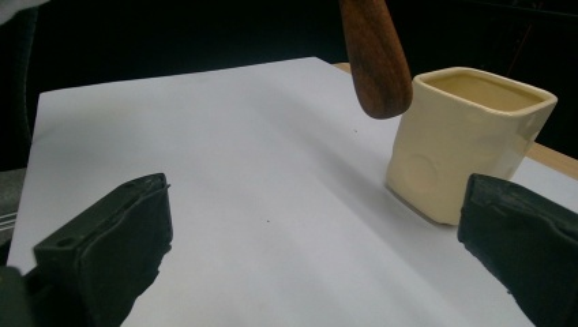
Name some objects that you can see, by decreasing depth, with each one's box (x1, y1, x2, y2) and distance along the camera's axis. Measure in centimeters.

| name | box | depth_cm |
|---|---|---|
| cream ceramic cup | [386, 68, 558, 225] | 20.5 |
| brown wooden handle | [339, 0, 412, 119] | 17.6 |

